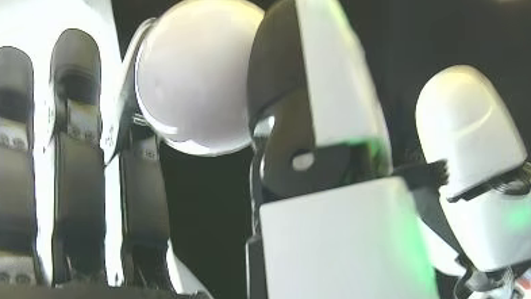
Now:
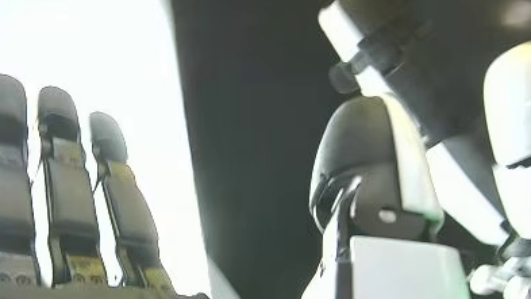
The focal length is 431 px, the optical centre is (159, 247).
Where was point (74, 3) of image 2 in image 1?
[13, 31]
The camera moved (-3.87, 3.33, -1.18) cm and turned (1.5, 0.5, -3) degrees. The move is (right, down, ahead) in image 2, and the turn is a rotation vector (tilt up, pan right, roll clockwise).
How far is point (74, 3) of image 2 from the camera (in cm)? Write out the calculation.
Same point in image 1: (13, 31)
Lens distortion: too large to triangulate
Depth ≈ 34.0 cm
